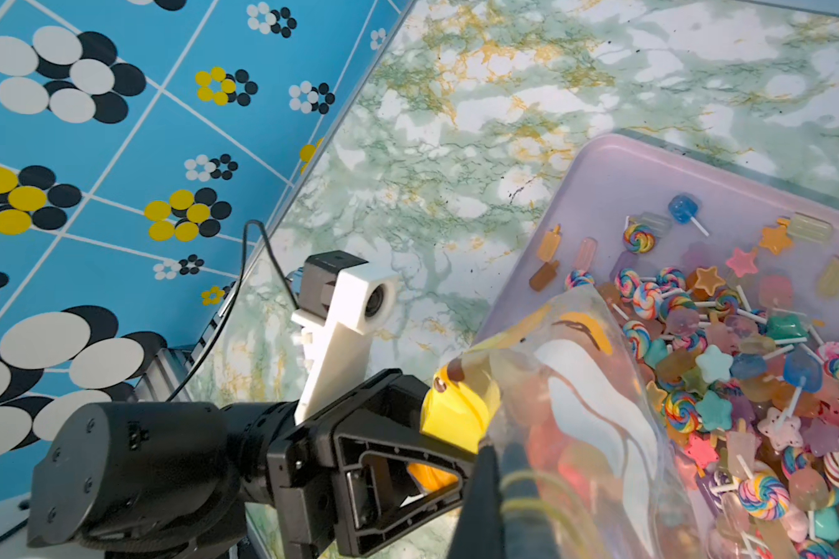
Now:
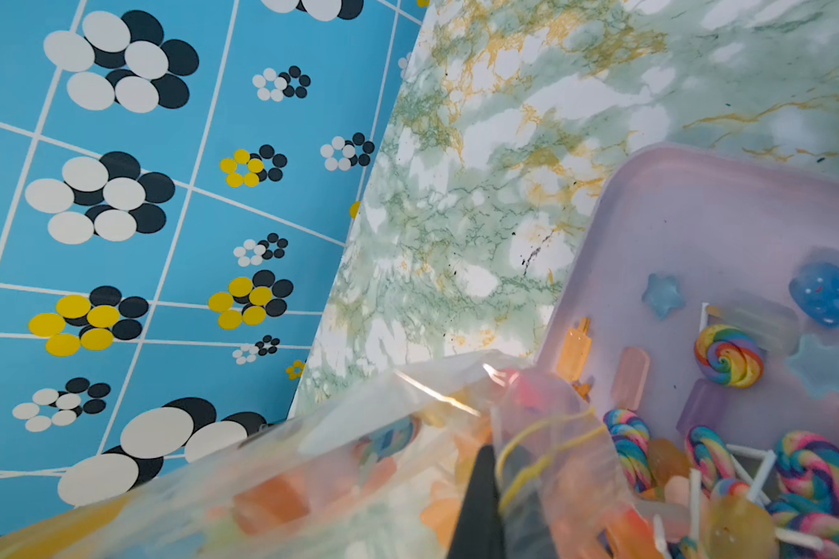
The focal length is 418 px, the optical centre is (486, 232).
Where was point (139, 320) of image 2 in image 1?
[66, 211]
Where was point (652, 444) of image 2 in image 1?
[596, 284]
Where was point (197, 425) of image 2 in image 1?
[93, 338]
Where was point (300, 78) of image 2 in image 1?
[289, 19]
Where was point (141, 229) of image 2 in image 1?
[99, 116]
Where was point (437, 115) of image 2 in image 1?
[428, 87]
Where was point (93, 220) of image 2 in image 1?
[50, 93]
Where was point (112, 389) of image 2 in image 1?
[10, 282]
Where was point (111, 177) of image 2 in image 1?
[84, 56]
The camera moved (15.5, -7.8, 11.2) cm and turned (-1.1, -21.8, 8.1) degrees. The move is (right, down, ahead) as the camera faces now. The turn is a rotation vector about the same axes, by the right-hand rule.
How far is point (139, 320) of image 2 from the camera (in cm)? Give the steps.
Match in image 1: (66, 211)
Lens distortion: small
Without the rotation = (66, 211) rotated by (1.1, 21.8, -8.1) degrees = (306, 245)
Disparity in x = 306 - 139 = 167 px
Pixels from centre = 306 - 486 = -180 px
Depth = (focal length * move right - pixels from centre * move ahead) / disparity = (418 * 15.5 - (-180) * 11.2) / 167 = (6479 - (-2016)) / 167 = 8495 / 167 = 50.9 cm
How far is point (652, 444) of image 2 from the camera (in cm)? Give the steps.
Match in image 1: (596, 284)
Lens distortion: small, but non-square pixels can throw off triangulation
Estimated depth: about 19.4 cm
